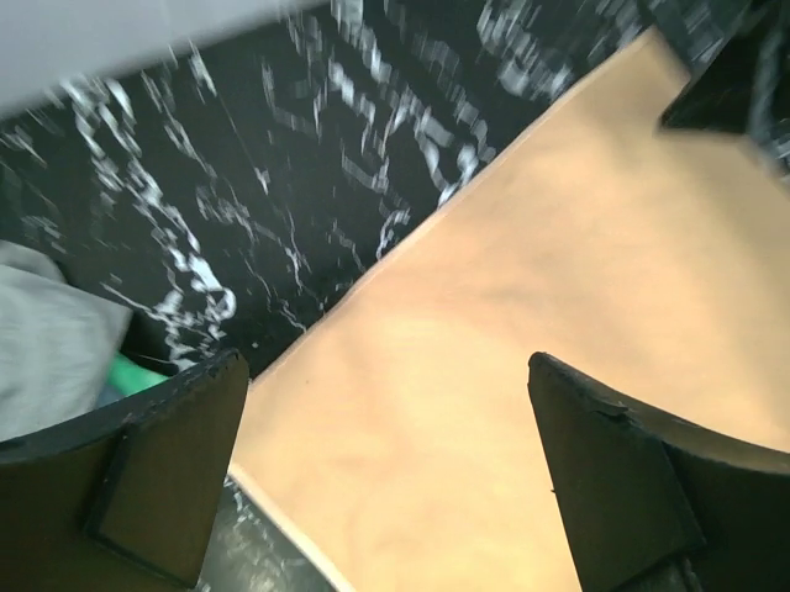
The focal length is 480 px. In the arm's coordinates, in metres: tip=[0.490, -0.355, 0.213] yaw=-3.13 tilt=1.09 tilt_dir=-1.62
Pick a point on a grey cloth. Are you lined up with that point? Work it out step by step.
Grey cloth: at (62, 333)
Spot straight below the gripper: (361, 387)
Offset right in the picture ≈ -0.178 m
Offset up in the picture ≈ 0.027 m
Picture right, in the arm's axes = (cos(yaw), sin(yaw)) = (cos(-3.13), sin(-3.13)) = (-1.000, -0.012)
Picture up, in the arm's axes = (-sin(yaw), cos(yaw)) = (0.012, -1.000)
Move = offset right × picture right + offset up × picture up = -0.178 × (-1.000, -0.012) + 0.027 × (0.012, -1.000) = (0.178, -0.025) m
New position = tip + move = (0.490, -0.355) + (0.178, -0.025) = (0.668, -0.380) m
Distance to move = √(0.178² + (-0.025)²) = 0.180 m
Lined up (within 0.02 m)? 0.180 ≥ 0.02, so no
